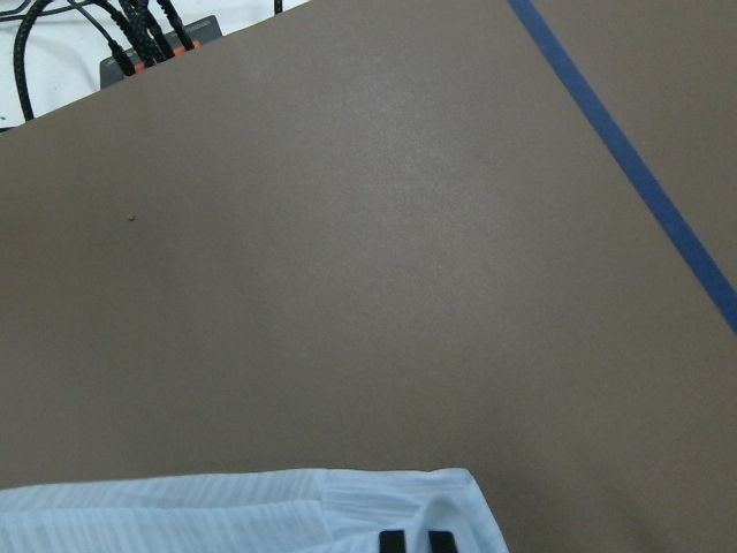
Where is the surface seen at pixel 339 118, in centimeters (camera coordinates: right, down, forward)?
(-1.5, -7.7, 26.1)

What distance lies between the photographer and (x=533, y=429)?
0.204 metres

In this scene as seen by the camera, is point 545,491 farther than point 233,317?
No

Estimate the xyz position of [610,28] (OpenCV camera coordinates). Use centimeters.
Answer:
(11.9, -12.1, 26.1)

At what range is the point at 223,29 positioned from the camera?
1.289ft

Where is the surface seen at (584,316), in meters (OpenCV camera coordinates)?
(0.087, 0.017, 0.216)

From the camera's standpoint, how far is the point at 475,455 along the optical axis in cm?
20.3

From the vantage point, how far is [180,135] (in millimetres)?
267

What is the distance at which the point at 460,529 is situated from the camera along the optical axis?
187 mm

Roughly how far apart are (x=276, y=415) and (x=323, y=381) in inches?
0.89

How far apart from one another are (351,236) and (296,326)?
4.7 cm

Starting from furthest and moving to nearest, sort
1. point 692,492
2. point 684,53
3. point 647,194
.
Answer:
point 684,53 > point 647,194 > point 692,492

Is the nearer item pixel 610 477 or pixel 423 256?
pixel 610 477

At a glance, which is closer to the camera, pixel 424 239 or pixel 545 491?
pixel 545 491

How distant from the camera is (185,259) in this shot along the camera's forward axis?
0.243 metres

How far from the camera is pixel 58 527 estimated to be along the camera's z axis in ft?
0.669

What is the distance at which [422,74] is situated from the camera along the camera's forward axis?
0.867ft

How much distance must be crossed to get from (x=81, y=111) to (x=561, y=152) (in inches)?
9.54

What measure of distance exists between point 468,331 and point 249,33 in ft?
0.641

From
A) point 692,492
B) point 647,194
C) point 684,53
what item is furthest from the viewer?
point 684,53

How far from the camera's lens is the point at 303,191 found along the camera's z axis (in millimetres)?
249

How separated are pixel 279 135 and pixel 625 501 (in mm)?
215

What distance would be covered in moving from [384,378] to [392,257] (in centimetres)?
5.3
